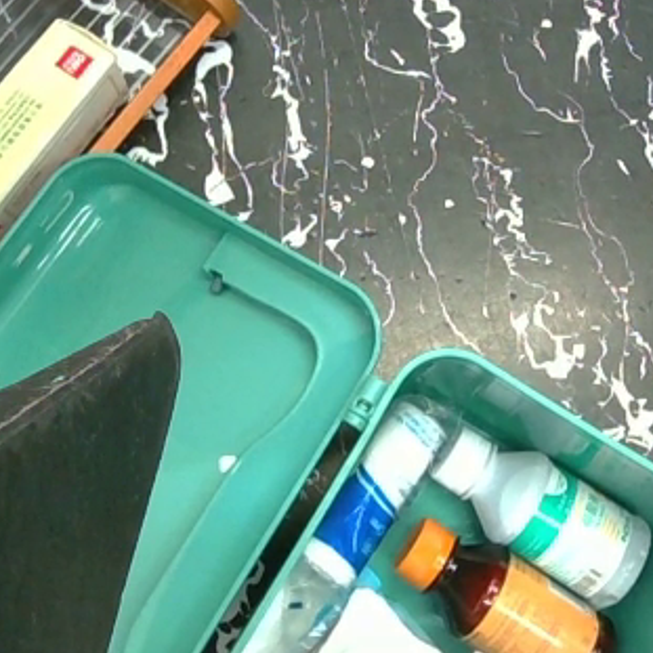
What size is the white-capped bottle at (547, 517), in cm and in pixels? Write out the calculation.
Real size: about 10.0 cm
Opposite edges: (446, 450), (637, 576)
Size in the image = sqrt((637 - 446)^2 + (576 - 450)^2) = 229 px
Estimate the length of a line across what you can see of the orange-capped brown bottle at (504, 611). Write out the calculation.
Real size: about 4.1 cm
Opposite edges: (479, 648), (534, 569)
Size in the image = sqrt((534 - 479)^2 + (648 - 569)^2) = 96 px
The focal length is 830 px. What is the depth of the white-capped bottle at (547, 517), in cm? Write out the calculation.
Distance = focal length * real size / size in the image = 830 * 10.0 / 229 = 36.2 cm
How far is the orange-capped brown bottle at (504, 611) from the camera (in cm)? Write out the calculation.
Distance = focal length * real size / size in the image = 830 * 4.1 / 96 = 35.4 cm
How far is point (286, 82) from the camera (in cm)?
44.7
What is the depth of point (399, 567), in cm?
36.1
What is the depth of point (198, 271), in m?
0.34
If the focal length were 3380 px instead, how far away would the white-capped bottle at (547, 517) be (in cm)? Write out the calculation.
Distance = focal length * real size / size in the image = 3380 * 10.0 / 229 = 147.6 cm
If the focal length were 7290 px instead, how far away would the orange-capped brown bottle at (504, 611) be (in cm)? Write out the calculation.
Distance = focal length * real size / size in the image = 7290 * 4.1 / 96 = 311.3 cm
